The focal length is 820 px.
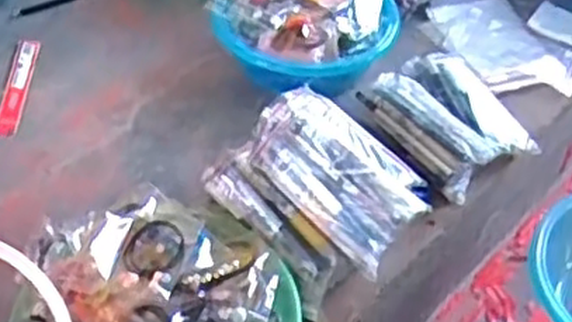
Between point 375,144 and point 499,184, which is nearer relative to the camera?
point 375,144

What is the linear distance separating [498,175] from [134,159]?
1.375 feet

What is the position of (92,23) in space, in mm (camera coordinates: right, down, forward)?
(-263, -187, 1120)

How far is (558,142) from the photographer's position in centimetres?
107.9

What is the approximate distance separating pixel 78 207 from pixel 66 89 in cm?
22.4

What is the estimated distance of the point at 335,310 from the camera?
795mm

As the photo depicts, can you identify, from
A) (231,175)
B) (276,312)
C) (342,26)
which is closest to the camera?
(276,312)

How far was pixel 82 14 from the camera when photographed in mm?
1133

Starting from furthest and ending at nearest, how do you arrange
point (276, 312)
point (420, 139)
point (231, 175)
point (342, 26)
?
1. point (342, 26)
2. point (420, 139)
3. point (231, 175)
4. point (276, 312)

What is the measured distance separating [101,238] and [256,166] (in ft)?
0.525

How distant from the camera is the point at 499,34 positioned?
3.695ft

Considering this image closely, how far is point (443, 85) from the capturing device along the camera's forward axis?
3.157ft

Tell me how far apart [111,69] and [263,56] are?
213 millimetres

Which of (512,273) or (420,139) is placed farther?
(512,273)

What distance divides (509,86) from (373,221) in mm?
365

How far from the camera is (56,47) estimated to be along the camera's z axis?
109.8 cm

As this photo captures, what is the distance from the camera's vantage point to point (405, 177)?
33.14 inches

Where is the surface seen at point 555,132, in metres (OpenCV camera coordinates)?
(0.352, -0.036, 1.057)

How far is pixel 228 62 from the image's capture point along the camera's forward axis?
1068 millimetres

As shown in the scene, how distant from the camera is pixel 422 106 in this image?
93.3cm

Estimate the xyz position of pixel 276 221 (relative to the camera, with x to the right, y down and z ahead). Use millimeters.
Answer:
(-9, 57, 783)

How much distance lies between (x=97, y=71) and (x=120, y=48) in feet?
0.161

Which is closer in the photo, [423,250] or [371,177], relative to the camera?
[371,177]
